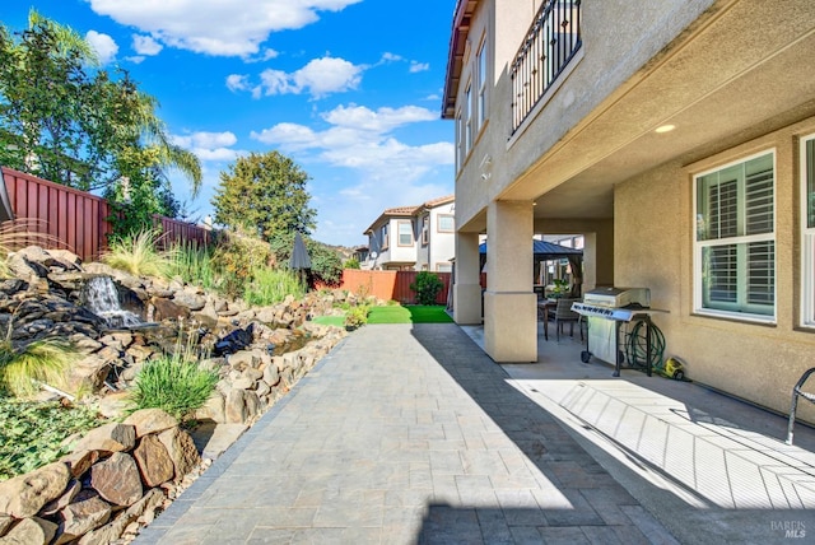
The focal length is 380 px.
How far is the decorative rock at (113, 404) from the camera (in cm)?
412.9
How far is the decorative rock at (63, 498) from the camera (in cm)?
266.2
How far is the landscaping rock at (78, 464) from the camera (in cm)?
290.2
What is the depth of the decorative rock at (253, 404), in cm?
485.9
